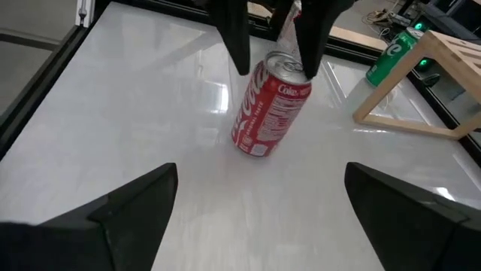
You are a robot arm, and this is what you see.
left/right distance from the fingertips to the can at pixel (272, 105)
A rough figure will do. right 2 centimeters
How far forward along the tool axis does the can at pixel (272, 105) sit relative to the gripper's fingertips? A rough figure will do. approximately 15 centimeters
